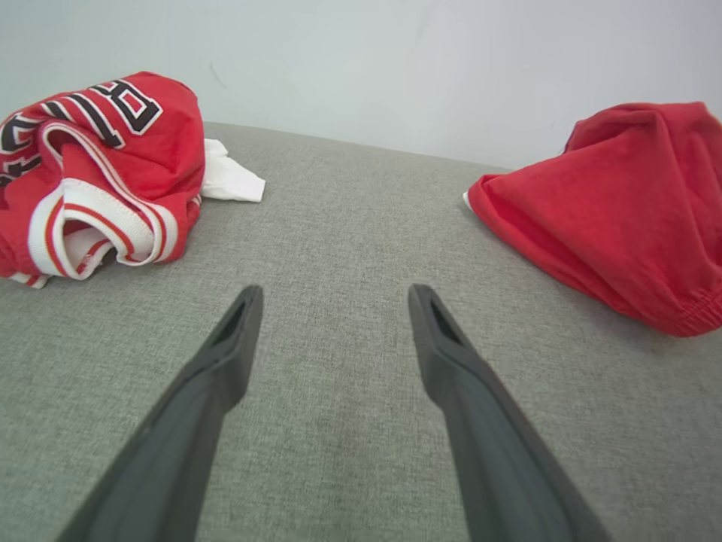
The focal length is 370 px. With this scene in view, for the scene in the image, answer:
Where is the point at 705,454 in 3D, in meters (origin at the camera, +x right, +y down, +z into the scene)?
(0.162, 0.087, 0.179)

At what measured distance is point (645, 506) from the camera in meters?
0.159

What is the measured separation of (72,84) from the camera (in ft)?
1.759

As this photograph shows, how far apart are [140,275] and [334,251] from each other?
11.6 centimetres

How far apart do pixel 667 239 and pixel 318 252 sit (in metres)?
0.191

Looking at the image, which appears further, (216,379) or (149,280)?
(149,280)

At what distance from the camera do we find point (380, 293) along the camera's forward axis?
215mm

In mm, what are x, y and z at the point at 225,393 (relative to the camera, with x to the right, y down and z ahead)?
(-29, 26, 77)

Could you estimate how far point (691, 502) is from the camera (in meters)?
0.162

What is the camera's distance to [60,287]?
0.606 feet

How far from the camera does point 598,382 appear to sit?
19.6 cm

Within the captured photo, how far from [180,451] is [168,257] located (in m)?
0.168

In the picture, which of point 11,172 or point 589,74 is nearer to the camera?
point 11,172

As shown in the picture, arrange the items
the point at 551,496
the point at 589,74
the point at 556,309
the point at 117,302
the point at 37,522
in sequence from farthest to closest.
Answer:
the point at 589,74
the point at 556,309
the point at 117,302
the point at 37,522
the point at 551,496

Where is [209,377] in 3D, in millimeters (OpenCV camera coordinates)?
(-31, 22, 72)

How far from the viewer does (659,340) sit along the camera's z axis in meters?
0.224

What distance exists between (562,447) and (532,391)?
0.026 meters

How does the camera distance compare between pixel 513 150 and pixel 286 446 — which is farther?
pixel 513 150

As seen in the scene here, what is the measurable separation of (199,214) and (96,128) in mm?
79

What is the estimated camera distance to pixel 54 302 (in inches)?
7.01

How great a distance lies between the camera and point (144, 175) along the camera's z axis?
21.1 cm

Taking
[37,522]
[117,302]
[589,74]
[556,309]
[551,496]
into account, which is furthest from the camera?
[589,74]

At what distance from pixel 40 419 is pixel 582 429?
9.43 inches
